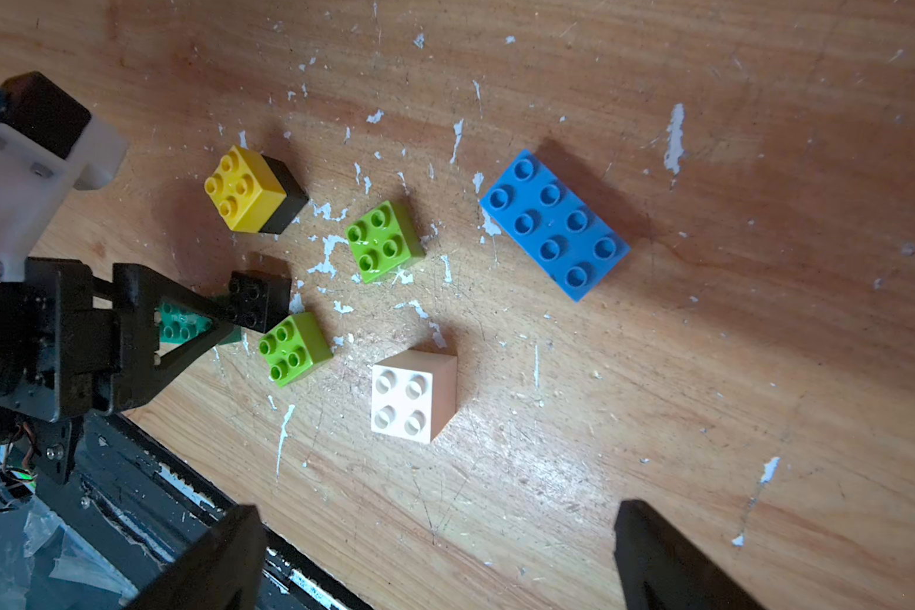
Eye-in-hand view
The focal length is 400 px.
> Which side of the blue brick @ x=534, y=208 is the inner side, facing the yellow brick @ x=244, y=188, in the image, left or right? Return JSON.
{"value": "left"}
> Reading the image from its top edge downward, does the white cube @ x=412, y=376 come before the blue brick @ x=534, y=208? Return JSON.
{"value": "no"}
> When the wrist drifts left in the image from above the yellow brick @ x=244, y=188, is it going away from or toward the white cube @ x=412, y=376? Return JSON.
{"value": "away from"}
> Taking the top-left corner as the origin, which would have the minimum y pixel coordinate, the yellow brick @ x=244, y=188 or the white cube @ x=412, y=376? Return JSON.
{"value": "the yellow brick"}
